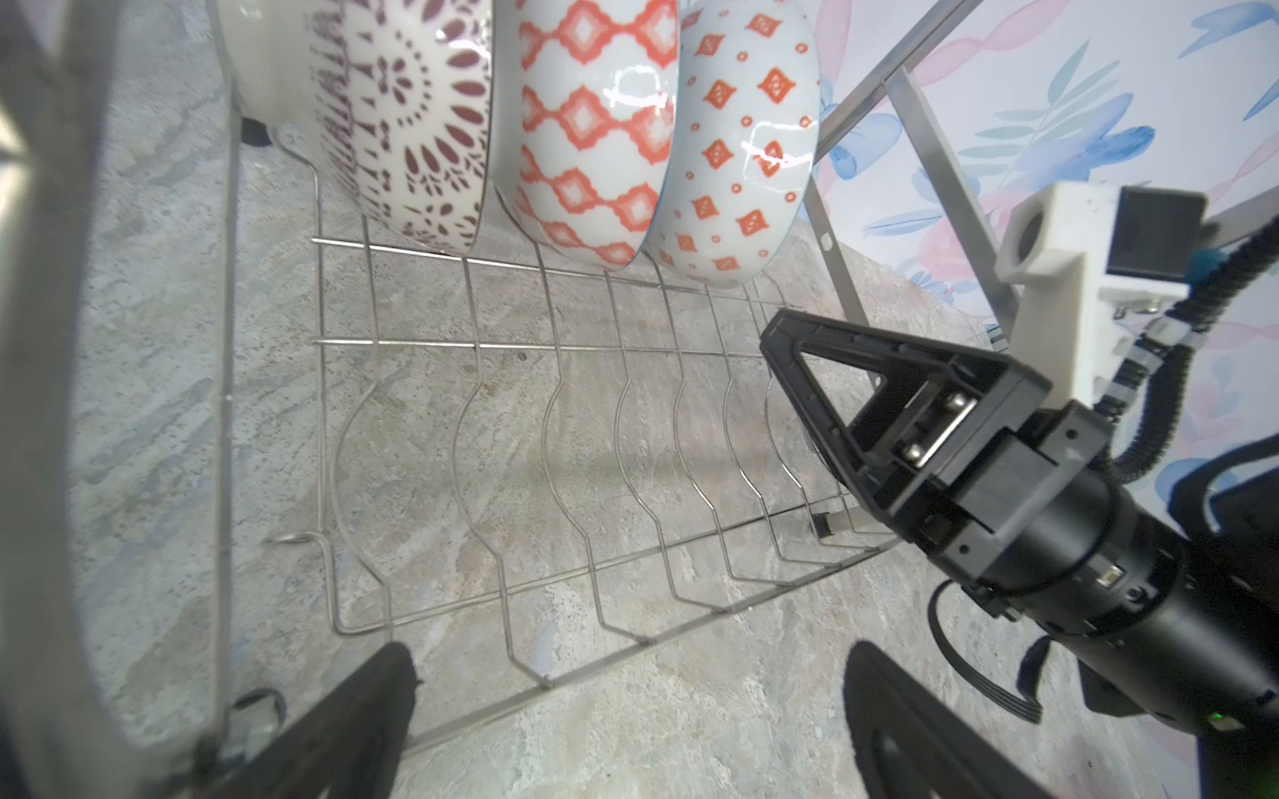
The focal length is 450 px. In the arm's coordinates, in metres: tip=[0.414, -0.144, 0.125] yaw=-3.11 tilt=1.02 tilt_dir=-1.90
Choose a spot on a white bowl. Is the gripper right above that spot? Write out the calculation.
White bowl: at (743, 148)
Spot straight below the gripper: (485, 658)
Error right in the picture: about 0.041 m
Error up in the picture: about 0.161 m
Picture right, in the arm's axes = (cos(yaw), sin(yaw)) = (cos(-3.11), sin(-3.11)) = (-1.000, -0.032)
Picture up, in the arm's axes = (-sin(yaw), cos(yaw)) = (0.032, -1.000)
Move = error right * picture right + error up * picture up = 0.041 * (-1.000, -0.032) + 0.161 * (0.032, -1.000) = (-0.036, -0.162) m
New position = tip + move = (0.414, -0.144) + (-0.036, -0.162) = (0.378, -0.306) m
Distance to move = sqrt((-0.036)^2 + (-0.162)^2) = 0.166 m
Lined up (within 0.02 m)? 0.166 >= 0.02, so no
